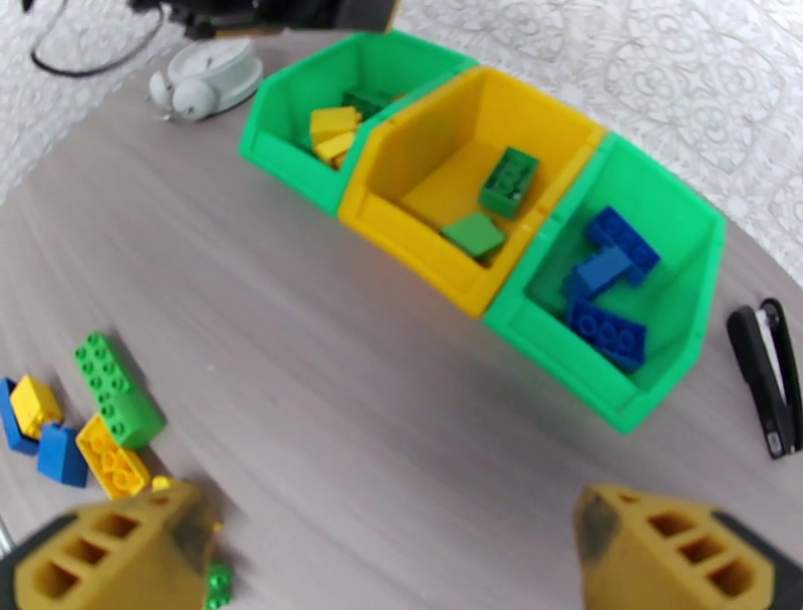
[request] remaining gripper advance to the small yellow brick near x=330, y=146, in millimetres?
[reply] Roughly 279mm.
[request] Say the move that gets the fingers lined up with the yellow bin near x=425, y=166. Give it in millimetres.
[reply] 19mm to the right and 37mm up in the gripper frame.
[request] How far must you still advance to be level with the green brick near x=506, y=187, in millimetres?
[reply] 263mm.
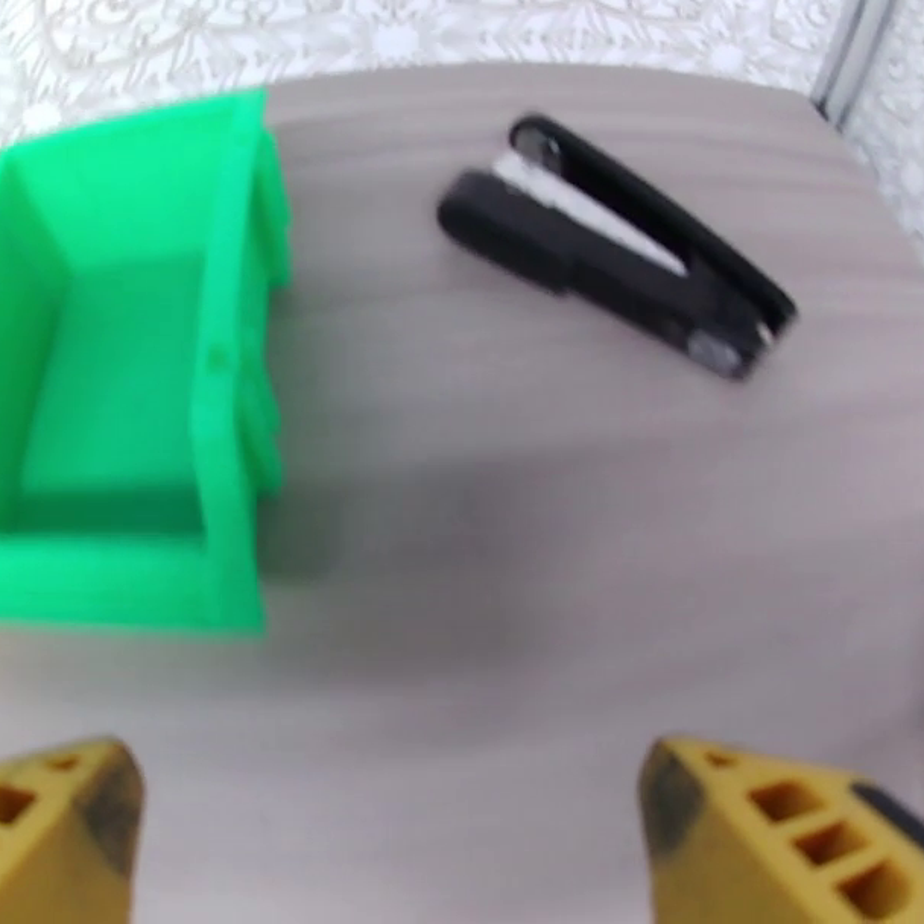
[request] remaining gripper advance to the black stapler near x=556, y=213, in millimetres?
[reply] Roughly 195mm.
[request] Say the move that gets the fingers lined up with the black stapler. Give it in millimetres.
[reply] 60mm to the right and 67mm up in the gripper frame.
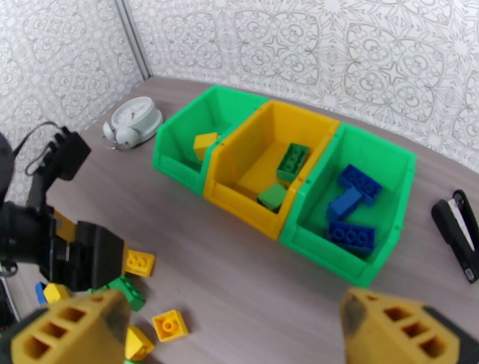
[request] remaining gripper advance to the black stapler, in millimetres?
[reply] Roughly 155mm.
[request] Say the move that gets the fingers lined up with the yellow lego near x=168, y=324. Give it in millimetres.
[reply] 84mm to the left and 176mm down in the gripper frame.
